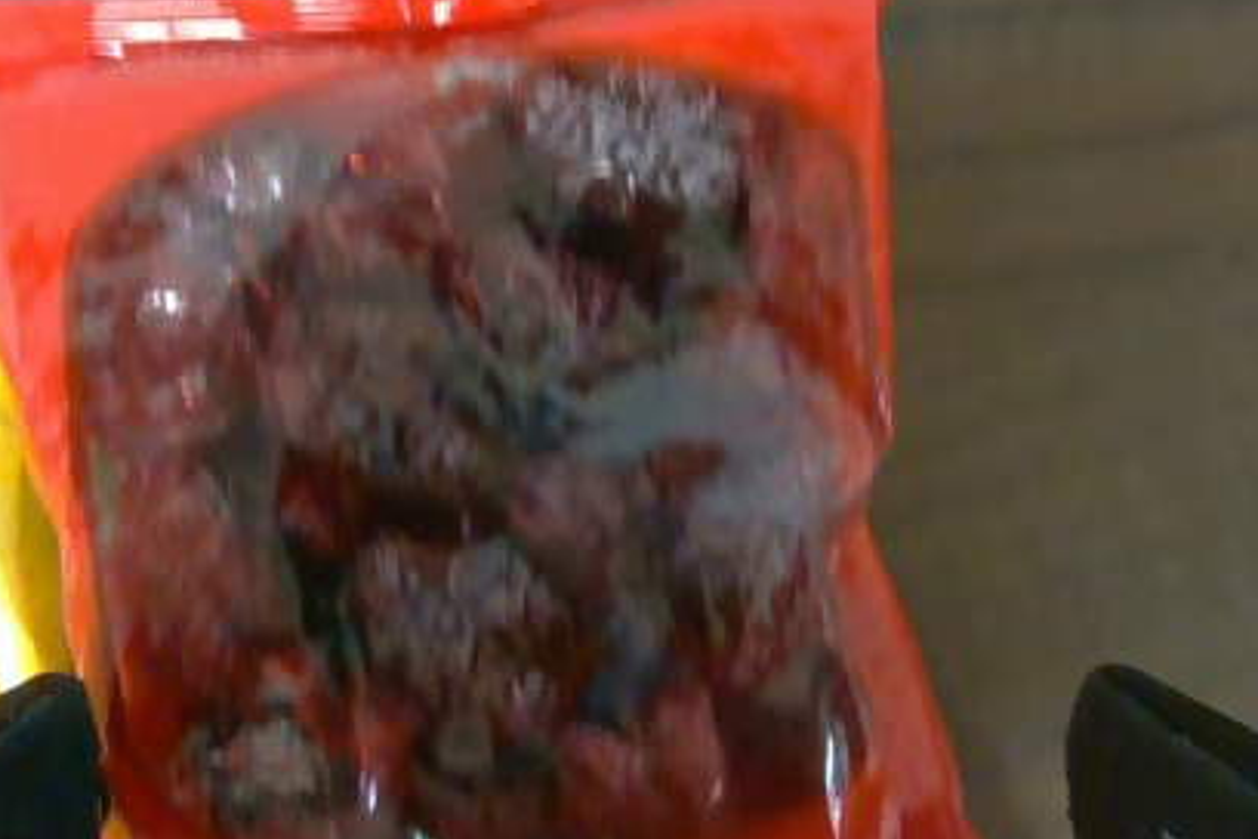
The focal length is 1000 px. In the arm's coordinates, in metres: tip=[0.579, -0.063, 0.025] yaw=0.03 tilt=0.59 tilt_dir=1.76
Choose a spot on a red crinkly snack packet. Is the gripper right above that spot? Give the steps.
Red crinkly snack packet: at (485, 451)
Going straight down, the gripper lands at: (565, 751)
Offset right in the picture ≈ -0.008 m
Offset up in the picture ≈ 0.028 m
Picture right, in the arm's axes = (cos(yaw), sin(yaw)) = (cos(0.03), sin(0.03)) = (1.000, 0.030)
Picture up, in the arm's axes = (-sin(yaw), cos(yaw)) = (-0.030, 1.000)
Move = offset right × picture right + offset up × picture up = -0.008 × (1.000, 0.030) + 0.028 × (-0.030, 1.000) = (-0.009, 0.028) m
New position = tip + move = (0.579, -0.063) + (-0.009, 0.028) = (0.570, -0.035) m
Length of the move = √((-0.009)² + 0.028²) = 0.029 m
Lined up (within 0.02 m)? 0.029 ≥ 0.02, so no
